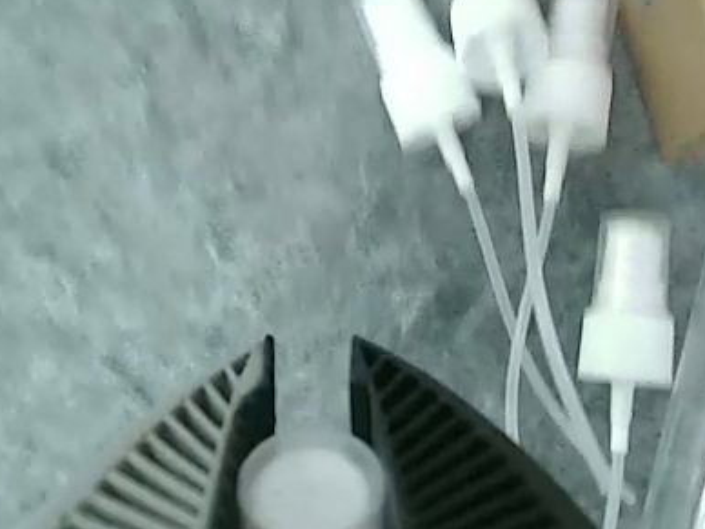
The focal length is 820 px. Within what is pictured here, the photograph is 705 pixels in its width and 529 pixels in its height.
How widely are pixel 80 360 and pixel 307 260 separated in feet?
0.219

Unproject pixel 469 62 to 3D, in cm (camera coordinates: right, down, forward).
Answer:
(3.0, -5.1, 20.6)

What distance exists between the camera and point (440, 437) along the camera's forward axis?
0.109 m

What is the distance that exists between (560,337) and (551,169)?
43 millimetres

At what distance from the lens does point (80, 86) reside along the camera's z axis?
0.233m

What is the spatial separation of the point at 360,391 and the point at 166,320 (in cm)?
11.0

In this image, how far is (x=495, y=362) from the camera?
0.210m

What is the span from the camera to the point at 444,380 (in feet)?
0.694

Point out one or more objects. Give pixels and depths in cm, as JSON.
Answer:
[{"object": "grey carpet", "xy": [35, 102], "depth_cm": 23.4}]

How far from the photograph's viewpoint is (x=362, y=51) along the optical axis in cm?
22.6

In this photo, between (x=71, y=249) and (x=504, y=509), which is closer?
(x=504, y=509)

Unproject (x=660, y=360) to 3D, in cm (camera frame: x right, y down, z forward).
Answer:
(7.3, 2.3, 19.1)

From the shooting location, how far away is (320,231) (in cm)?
22.0

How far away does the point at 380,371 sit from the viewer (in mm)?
126

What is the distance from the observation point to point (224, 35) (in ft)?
0.757

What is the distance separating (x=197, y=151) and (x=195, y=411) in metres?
0.127

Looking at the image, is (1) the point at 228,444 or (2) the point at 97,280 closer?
(1) the point at 228,444
